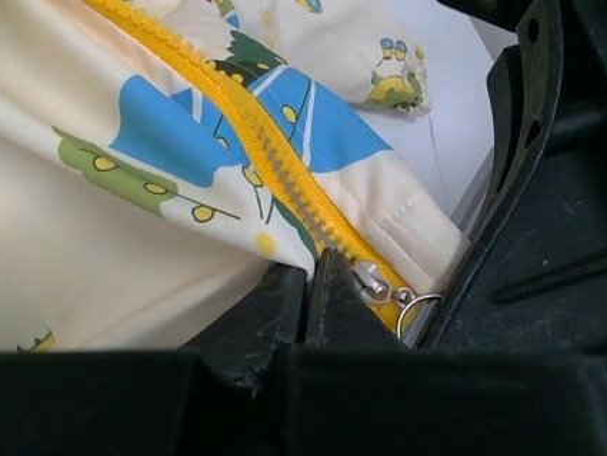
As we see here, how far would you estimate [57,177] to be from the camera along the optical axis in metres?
0.15

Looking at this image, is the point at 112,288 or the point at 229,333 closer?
the point at 229,333

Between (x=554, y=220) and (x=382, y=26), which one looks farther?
(x=382, y=26)

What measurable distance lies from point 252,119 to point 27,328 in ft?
0.28

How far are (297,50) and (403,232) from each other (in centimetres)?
28.9

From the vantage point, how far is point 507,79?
0.18m

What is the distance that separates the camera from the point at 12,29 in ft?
0.51

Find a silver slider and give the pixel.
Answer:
[376,278]

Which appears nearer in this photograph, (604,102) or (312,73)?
(604,102)

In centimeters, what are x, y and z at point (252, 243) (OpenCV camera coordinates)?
(-1.2, 0.4, 13.3)

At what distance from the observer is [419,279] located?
15.2 centimetres

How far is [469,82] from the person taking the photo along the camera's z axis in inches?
24.31

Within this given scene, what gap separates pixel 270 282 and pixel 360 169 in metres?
0.06

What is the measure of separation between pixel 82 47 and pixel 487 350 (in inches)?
5.09

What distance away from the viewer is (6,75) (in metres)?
0.15

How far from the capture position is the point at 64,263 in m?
0.16

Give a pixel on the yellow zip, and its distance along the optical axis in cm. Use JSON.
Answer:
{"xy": [210, 87], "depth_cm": 15.2}

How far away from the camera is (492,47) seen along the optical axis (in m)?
0.69

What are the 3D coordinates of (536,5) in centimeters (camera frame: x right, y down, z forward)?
(6.8, -6.5, 15.5)
